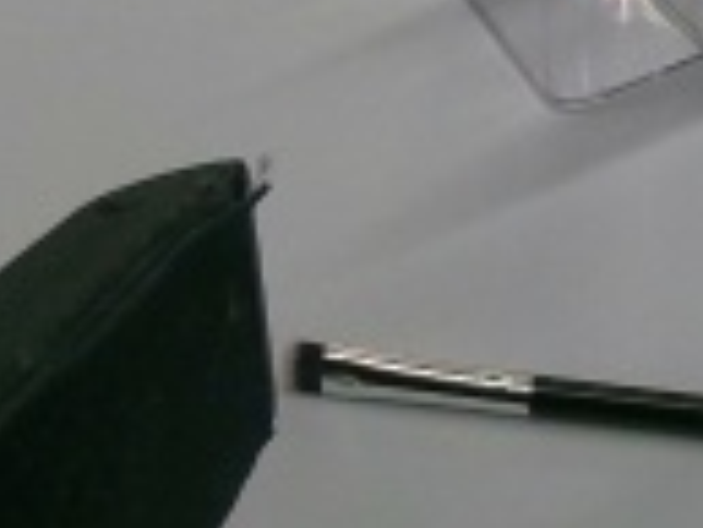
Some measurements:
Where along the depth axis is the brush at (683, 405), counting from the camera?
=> It's roughly 21.6 cm from the lens.
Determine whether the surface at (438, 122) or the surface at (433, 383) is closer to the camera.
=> The surface at (433, 383), I think.
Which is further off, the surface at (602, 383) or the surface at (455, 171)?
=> The surface at (455, 171) is the farther one.
